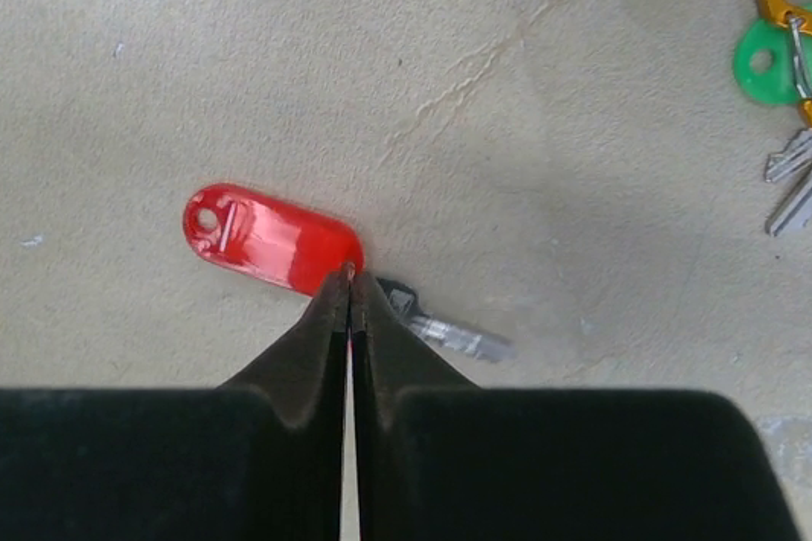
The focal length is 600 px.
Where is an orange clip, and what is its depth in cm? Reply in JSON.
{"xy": [776, 8], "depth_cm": 13.4}
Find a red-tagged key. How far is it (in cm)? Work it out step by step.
Pixel: (241, 229)
Opposite edges: (260, 277), (285, 202)
Size in pixels = sqrt((285 - 260)^2 + (277 - 202)^2) = 79 px
Real size: about 2.1 cm
Distance = focal length * real size / size in pixels = 600 * 2.1 / 79 = 15.9 cm
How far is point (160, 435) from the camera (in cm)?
3.3
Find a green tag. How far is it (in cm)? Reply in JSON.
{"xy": [768, 84], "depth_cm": 14.3}
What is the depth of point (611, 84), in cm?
14.6
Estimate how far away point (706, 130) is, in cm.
14.9
